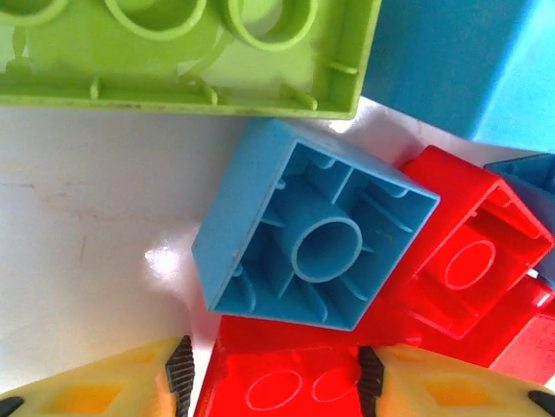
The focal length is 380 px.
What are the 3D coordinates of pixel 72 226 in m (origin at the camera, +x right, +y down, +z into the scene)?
(-0.039, 0.003, 0.071)

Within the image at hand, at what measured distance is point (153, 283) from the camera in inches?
3.26

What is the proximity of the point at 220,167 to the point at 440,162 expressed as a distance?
0.152 ft

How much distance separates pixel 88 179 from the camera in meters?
0.067

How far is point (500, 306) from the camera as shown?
8.9 centimetres

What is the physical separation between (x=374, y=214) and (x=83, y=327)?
6.7cm

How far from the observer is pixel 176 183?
7.4 centimetres

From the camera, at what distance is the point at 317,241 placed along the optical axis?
70 mm

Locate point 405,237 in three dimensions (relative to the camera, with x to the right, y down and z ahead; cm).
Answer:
(2.3, 0.5, 6.9)

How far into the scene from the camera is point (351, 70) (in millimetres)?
60

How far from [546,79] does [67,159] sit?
0.244 feet

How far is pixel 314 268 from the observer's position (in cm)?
6.7

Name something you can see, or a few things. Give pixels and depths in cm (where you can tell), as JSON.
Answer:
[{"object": "red brick", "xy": [286, 369], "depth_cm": 7.3}, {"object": "upturned light blue brick", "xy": [310, 239]}, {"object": "lime green brick", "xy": [171, 42], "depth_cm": 5.6}]

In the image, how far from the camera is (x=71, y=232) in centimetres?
7.1

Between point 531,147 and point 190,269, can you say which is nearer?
point 531,147

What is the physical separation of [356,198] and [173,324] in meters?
0.053

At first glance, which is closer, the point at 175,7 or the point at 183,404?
the point at 175,7
